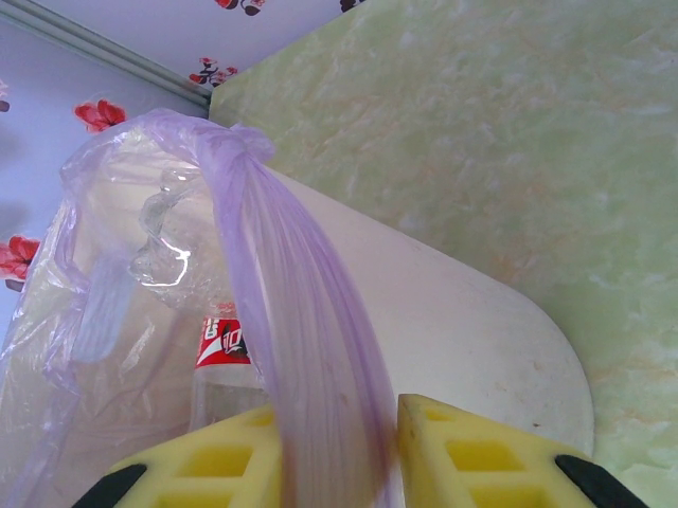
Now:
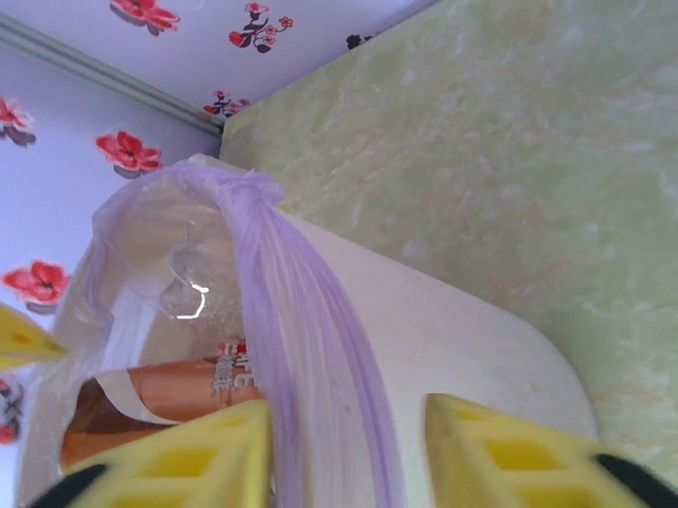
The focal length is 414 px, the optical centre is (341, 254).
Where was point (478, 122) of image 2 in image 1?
[480, 86]
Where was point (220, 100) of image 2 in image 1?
[207, 67]
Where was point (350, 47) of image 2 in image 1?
[343, 9]
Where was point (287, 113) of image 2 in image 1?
[277, 81]
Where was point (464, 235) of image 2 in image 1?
[465, 206]
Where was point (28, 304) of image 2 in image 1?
[7, 281]
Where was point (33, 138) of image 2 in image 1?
[6, 105]
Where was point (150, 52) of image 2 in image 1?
[131, 13]
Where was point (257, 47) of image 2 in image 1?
[245, 8]
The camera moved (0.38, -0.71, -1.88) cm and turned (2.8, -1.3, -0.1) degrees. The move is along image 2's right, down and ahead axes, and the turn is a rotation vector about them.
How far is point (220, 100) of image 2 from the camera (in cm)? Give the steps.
Match in image 1: (207, 67)
Lens distortion: small
Corrected for the turn = (207, 67) rotated by (-2.8, 1.3, 0.1) degrees = (220, 92)
Parallax in y = 92 - 100 = -8 px, too small to triangulate
Depth by eye ≈ 80.1 cm
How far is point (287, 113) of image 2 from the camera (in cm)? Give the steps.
Match in image 1: (277, 81)
Lens distortion: small
Corrected for the turn = (277, 81) rotated by (-2.8, 1.3, 0.1) degrees = (288, 105)
Parallax in y = 105 - 113 = -8 px, too small to triangulate
Depth by eye ≈ 68.0 cm
